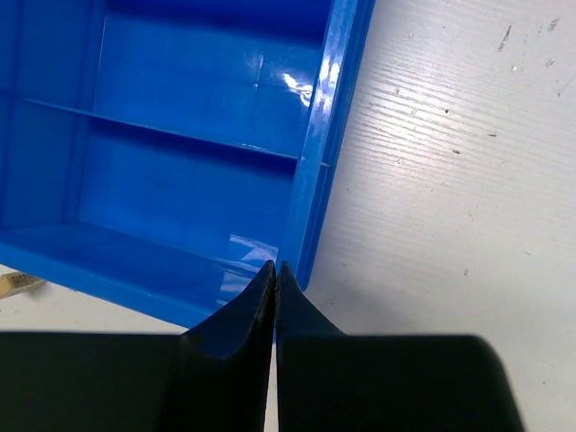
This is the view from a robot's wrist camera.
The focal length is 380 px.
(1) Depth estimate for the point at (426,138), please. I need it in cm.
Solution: 23.0 cm
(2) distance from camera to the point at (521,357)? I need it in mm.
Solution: 226 mm
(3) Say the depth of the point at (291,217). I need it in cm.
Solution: 16.7 cm
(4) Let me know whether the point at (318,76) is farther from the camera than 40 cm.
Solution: No
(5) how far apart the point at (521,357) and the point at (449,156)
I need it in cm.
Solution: 13.0 cm
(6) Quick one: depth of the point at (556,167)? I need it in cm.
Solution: 21.4 cm
